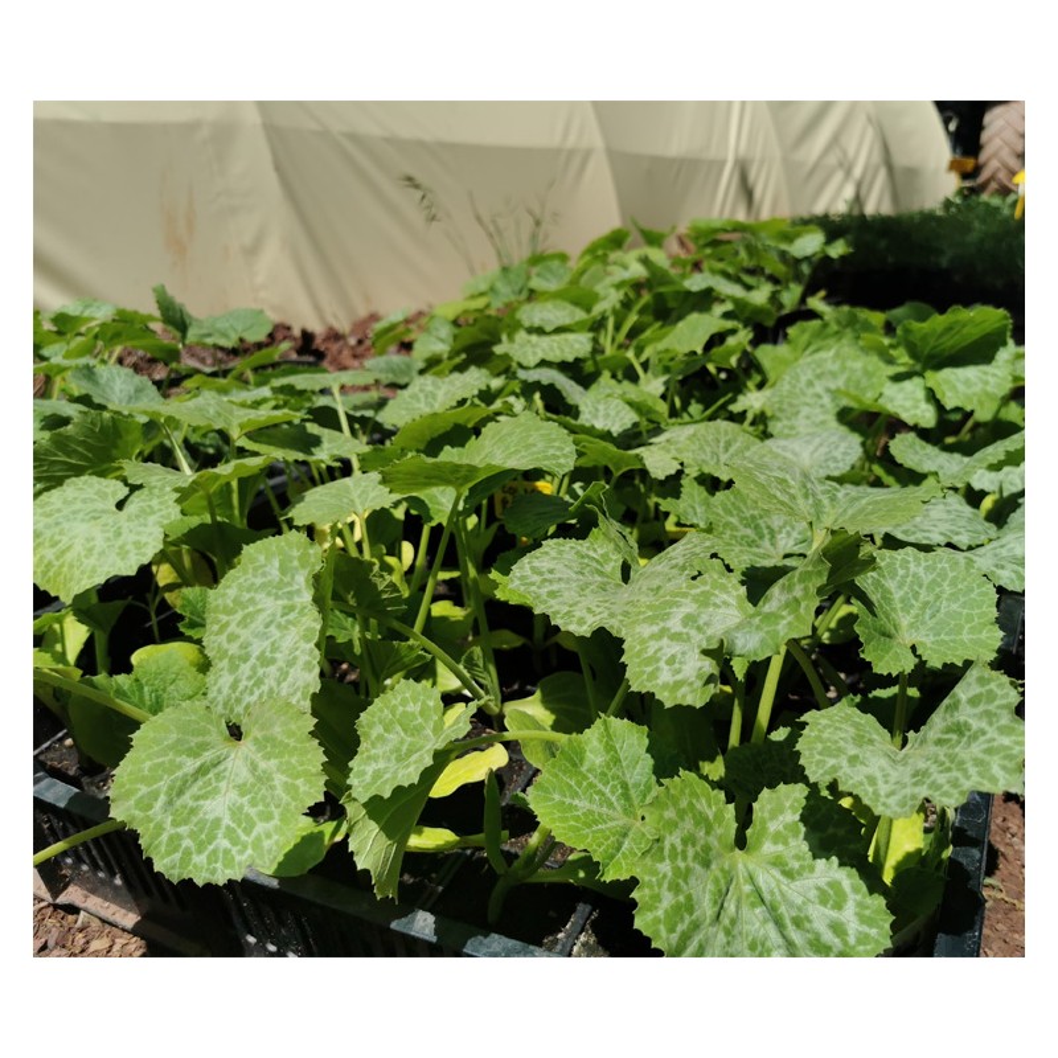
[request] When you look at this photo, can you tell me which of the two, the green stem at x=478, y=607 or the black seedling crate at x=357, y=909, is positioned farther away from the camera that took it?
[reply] The more distant is the green stem.
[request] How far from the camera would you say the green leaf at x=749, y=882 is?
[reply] 0.586 m.
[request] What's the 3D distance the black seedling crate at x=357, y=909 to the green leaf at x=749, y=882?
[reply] I'd say 0.189 m.
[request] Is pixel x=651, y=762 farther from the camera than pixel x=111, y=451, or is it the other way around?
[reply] Probably pixel x=111, y=451.
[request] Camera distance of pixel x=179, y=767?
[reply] 0.630 m, roughly.
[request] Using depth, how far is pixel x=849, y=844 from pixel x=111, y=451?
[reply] Close to 0.465 m.
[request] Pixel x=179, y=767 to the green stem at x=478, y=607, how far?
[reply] approx 0.225 m
